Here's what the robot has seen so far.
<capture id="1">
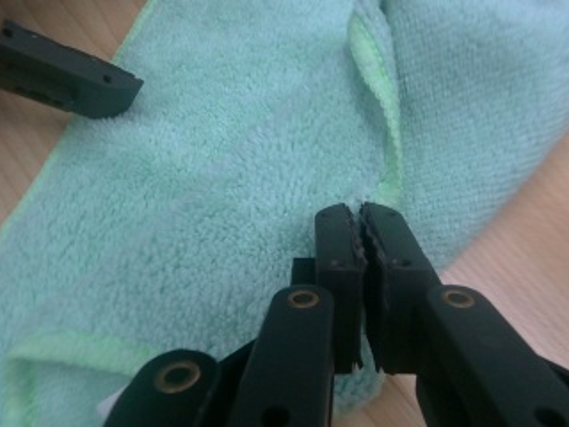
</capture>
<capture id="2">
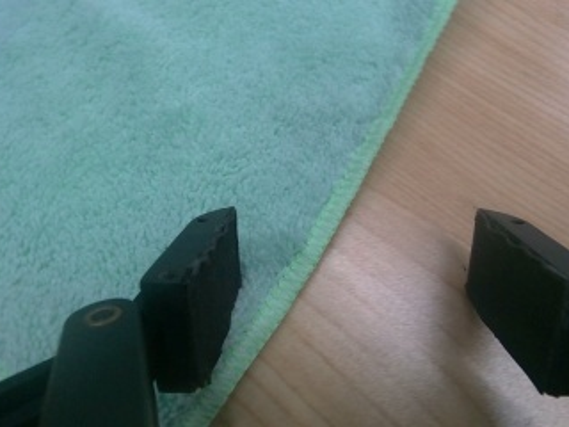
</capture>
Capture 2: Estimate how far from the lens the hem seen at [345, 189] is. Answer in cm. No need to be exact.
12 cm
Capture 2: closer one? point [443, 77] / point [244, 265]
point [244, 265]
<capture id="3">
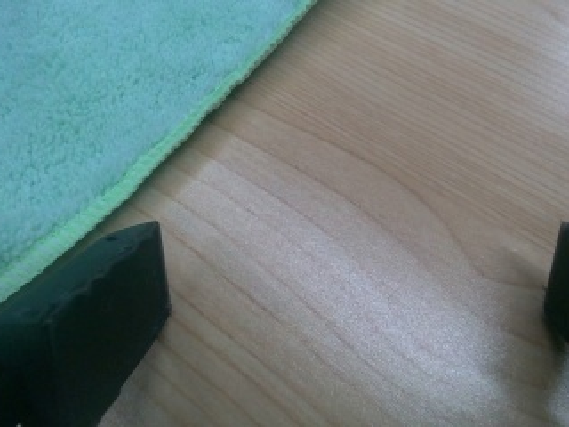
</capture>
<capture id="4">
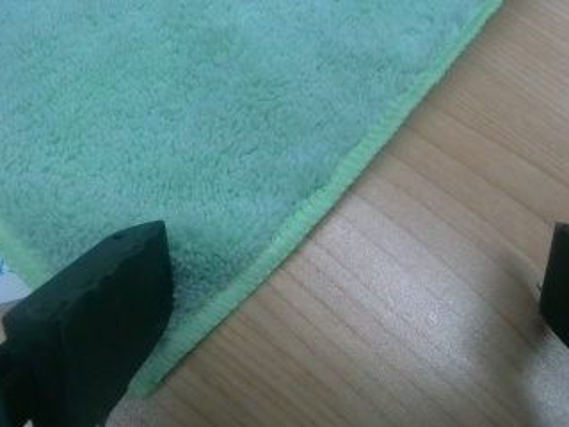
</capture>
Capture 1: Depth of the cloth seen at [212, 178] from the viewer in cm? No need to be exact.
13 cm
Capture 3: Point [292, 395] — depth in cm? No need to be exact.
9 cm
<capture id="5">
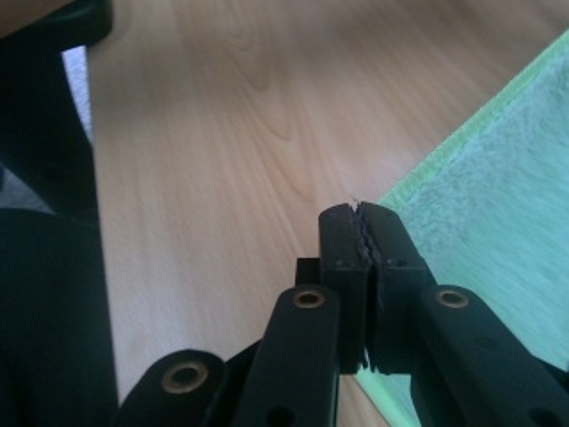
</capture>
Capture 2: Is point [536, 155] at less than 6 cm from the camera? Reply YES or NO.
NO
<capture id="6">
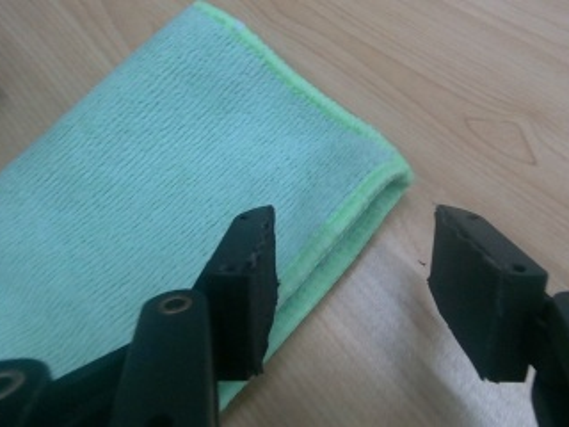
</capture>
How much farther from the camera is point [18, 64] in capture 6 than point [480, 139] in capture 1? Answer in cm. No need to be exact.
9 cm
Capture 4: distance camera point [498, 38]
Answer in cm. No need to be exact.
12 cm
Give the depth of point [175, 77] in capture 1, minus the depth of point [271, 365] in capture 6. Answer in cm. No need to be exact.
3 cm
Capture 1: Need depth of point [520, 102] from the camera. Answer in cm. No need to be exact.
11 cm
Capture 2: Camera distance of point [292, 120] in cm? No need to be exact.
13 cm
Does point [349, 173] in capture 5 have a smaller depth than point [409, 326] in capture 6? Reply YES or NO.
NO
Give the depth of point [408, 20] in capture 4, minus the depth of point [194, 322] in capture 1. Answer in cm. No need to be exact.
3 cm
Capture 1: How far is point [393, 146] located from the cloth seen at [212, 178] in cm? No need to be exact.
6 cm
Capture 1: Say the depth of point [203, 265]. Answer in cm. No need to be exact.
11 cm
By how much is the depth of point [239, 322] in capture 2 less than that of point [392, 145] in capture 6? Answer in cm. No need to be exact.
4 cm
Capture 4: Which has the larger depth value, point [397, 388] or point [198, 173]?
point [198, 173]
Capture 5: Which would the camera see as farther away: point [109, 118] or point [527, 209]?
point [109, 118]
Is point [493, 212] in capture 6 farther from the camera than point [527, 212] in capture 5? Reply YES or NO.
NO
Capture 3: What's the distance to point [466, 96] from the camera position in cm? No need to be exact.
12 cm
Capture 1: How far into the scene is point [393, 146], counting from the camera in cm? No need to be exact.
11 cm
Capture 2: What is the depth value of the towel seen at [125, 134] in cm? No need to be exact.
12 cm
